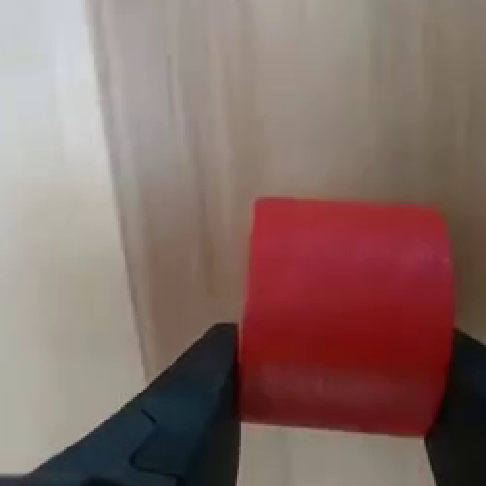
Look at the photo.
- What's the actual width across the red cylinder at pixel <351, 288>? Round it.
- 3 cm.
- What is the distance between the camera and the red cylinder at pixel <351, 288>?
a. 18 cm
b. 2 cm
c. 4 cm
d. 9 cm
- d
